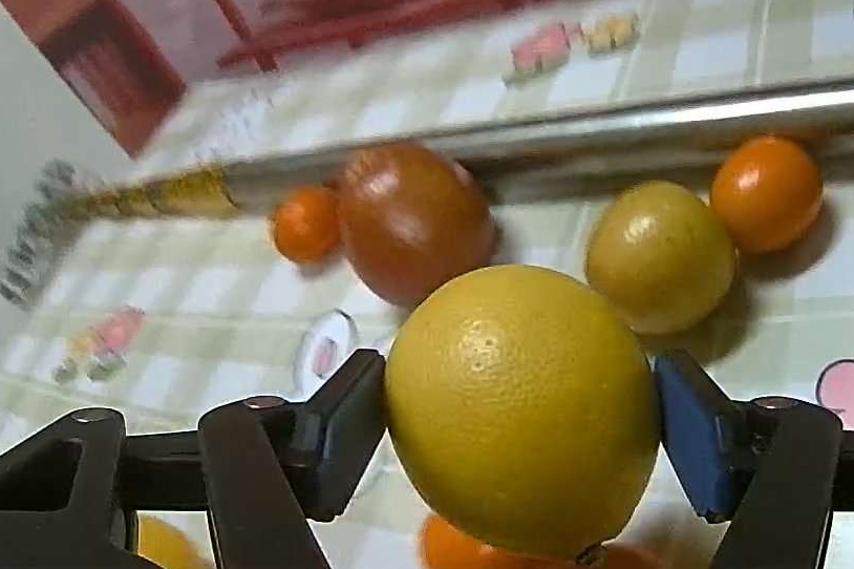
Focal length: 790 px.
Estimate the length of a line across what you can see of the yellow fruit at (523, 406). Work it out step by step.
True size: about 4.5 cm
Opposite edges: (462, 530), (584, 285)
Size in pixels = sqrt((584 - 462)^2 + (530 - 285)^2) = 274 px
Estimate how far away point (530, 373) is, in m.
0.114
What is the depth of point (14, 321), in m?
1.064
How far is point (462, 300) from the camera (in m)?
0.124
